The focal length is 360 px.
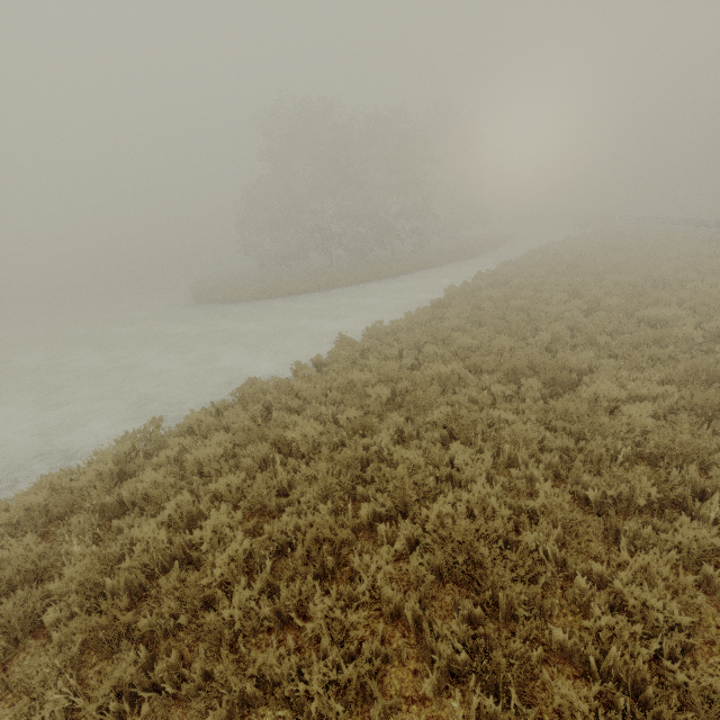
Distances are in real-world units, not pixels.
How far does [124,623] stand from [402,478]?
3559 millimetres

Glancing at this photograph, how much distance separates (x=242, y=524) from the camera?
15.7ft

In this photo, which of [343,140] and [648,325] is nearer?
[648,325]

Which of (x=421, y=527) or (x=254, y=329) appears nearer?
(x=421, y=527)

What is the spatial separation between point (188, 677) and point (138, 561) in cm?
181

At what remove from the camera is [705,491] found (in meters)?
4.46

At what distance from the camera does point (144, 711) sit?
111 inches

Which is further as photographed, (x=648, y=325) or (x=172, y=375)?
(x=172, y=375)

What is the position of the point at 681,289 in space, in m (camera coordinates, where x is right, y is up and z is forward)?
(11.40, 2.49, 12.77)

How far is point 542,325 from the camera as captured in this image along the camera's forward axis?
406 inches

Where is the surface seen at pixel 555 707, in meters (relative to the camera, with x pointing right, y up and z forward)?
(1.42, -2.53, 2.62)

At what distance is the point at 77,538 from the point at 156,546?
165 centimetres

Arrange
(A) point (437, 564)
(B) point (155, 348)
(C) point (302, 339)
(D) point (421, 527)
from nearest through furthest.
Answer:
1. (A) point (437, 564)
2. (D) point (421, 527)
3. (C) point (302, 339)
4. (B) point (155, 348)

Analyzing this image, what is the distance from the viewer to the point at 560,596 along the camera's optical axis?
146 inches

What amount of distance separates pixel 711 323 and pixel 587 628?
29.9ft

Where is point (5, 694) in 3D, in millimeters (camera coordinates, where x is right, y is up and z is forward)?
(-3505, -3305, 3555)

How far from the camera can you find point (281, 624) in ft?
12.4

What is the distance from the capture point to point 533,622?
3.22 metres

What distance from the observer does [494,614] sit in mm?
3578

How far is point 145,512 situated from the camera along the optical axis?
18.1 feet

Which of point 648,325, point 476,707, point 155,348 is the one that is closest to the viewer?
point 476,707

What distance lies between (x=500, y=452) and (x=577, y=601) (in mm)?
2582
